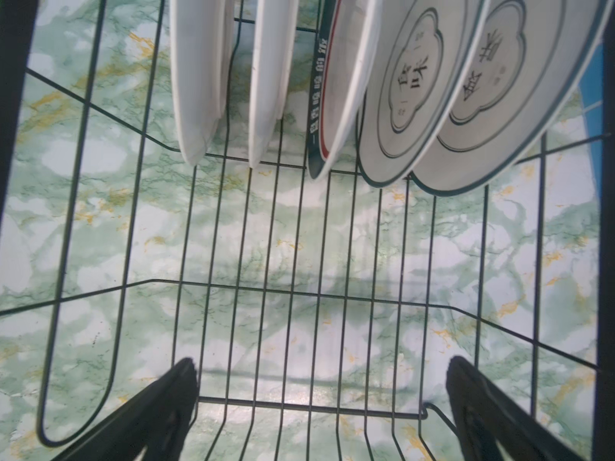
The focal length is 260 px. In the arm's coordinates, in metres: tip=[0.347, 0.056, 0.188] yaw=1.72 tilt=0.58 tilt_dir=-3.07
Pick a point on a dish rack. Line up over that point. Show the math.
Dish rack: at (314, 267)
Spot straight below the gripper: (306, 298)
Gap right in the picture: about 0.006 m
Gap up in the picture: about 0.029 m
Picture right, in the arm's axes = (cos(yaw), sin(yaw)) = (cos(1.72), sin(1.72)) = (-0.149, 0.989)
Picture up, in the arm's axes = (-sin(yaw), cos(yaw)) = (-0.989, -0.149)
Move = gap right * picture right + gap up * picture up = 0.006 * (-0.149, 0.989) + 0.029 * (-0.989, -0.149) = (-0.030, 0.002) m
Target = tip + move = (0.347, 0.056) + (-0.030, 0.002) = (0.317, 0.058) m
Length of the move = sqrt((-0.030)^2 + 0.002^2) = 0.030 m
Lined up before the move (within 0.02 m)? 0.030 >= 0.02, so no
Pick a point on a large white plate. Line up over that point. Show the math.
Large white plate: at (204, 68)
Spot straight below the gripper: (306, 298)
Gap right in the picture: about -0.070 m
Gap up in the picture: about 0.148 m
Picture right, in the arm's axes = (cos(yaw), sin(yaw)) = (cos(1.72), sin(1.72)) = (-0.149, 0.989)
Picture up, in the arm's axes = (-sin(yaw), cos(yaw)) = (-0.989, -0.149)
Move = gap right * picture right + gap up * picture up = -0.070 * (-0.149, 0.989) + 0.148 * (-0.989, -0.149) = (-0.136, -0.091) m
Target = tip + move = (0.347, 0.056) + (-0.136, -0.091) = (0.211, -0.035) m
Length of the move = sqrt((-0.136)^2 + (-0.091)^2) = 0.164 m
Lined up before the move (within 0.02 m)? 0.164 >= 0.02, so no
